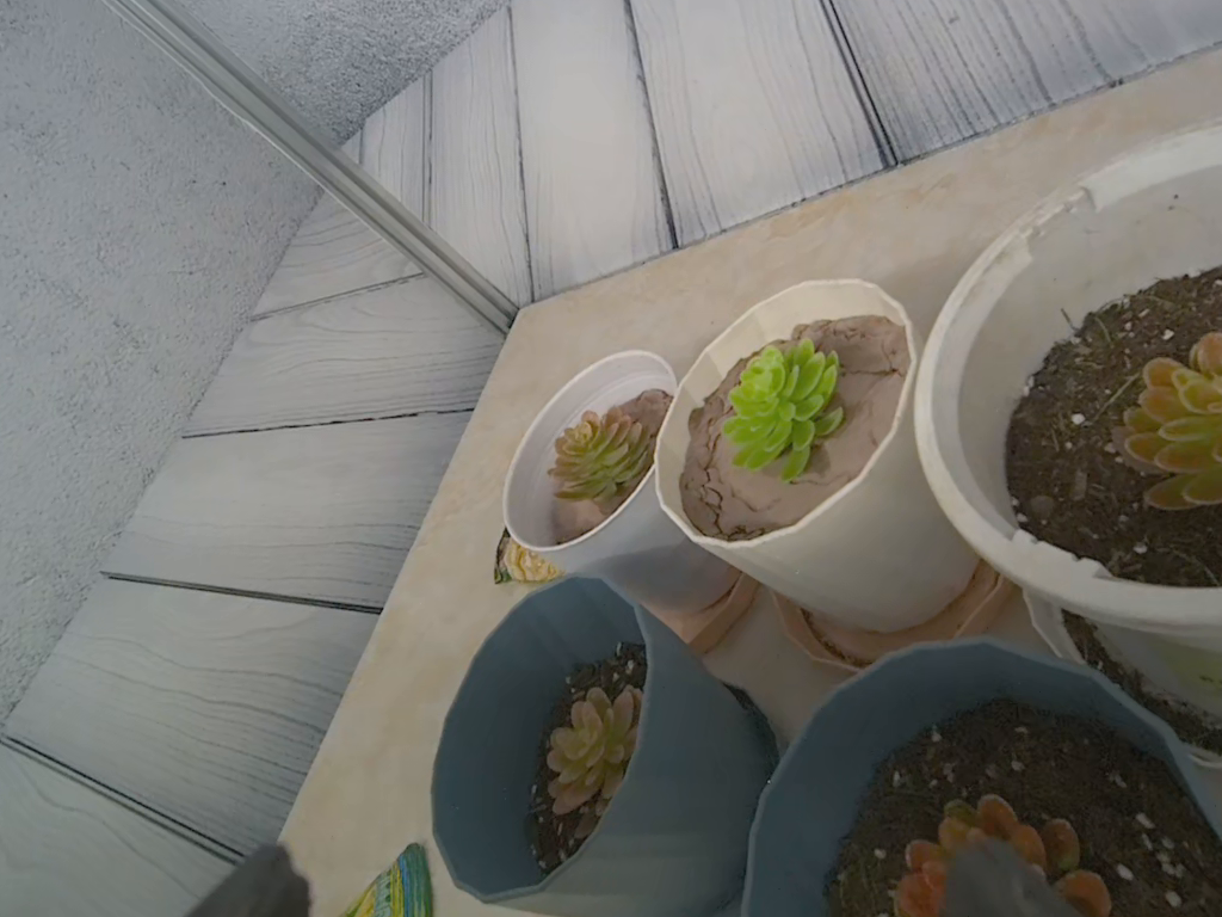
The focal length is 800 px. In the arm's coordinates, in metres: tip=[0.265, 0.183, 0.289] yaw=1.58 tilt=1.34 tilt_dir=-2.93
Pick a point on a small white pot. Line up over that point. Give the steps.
Small white pot: pixel (869, 560)
Going straight down, the gripper lands: below the picture
Gap right in the picture ≈ -0.038 m
Gap up in the picture ≈ 0.161 m
Picture right, in the arm's axes = (cos(yaw), sin(yaw)) = (cos(1.58), sin(1.58)) = (-0.009, 1.000)
Picture up, in the arm's axes = (-sin(yaw), cos(yaw)) = (-1.000, -0.009)
Move = gap right × picture right + gap up × picture up = -0.038 × (-0.009, 1.000) + 0.161 × (-1.000, -0.009) = (-0.161, -0.039) m
Target = tip + move = (0.265, 0.183) + (-0.161, -0.039) = (0.104, 0.144) m
Distance to move = √((-0.161)² + (-0.039)²) = 0.166 m
Lined up already (within 0.02 m)? 0.166 ≥ 0.02, so no
